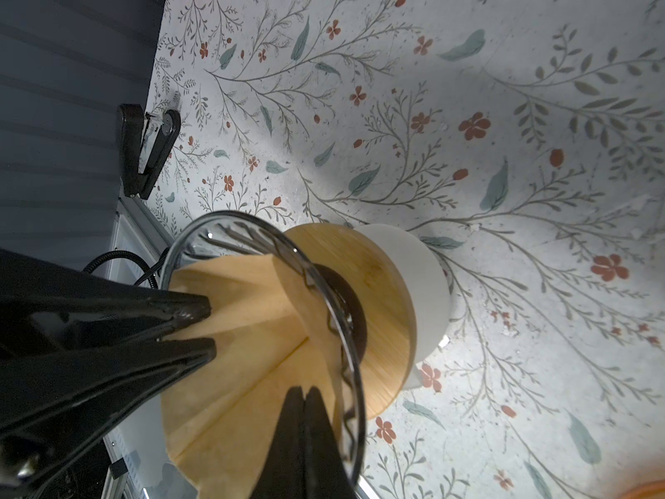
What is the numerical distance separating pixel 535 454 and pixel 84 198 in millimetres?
662

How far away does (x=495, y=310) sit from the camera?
196 millimetres

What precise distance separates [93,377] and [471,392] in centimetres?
21.9

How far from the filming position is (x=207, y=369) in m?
0.127

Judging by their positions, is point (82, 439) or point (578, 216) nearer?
point (82, 439)

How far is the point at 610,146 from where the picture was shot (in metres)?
0.163

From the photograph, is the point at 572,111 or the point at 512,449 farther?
the point at 512,449

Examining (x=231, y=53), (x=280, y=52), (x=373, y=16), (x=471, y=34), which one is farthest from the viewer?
(x=231, y=53)

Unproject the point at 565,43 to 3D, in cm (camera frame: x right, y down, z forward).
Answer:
(12.9, -10.8, 16.8)

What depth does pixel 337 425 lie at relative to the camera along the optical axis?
0.085 meters

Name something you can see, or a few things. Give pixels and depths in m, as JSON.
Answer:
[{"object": "brown paper coffee filter", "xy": [249, 302], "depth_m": 0.132}, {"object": "wooden collar", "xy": [388, 302], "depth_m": 0.130}]

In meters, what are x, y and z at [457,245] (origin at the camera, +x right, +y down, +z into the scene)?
(0.085, -0.003, 0.204)

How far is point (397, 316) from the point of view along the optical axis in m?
0.128

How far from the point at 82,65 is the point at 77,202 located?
0.213 m

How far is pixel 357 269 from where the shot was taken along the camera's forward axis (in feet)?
0.446

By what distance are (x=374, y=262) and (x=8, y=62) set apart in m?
0.520

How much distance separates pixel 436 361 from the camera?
217 mm

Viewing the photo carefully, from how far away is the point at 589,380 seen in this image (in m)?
0.175
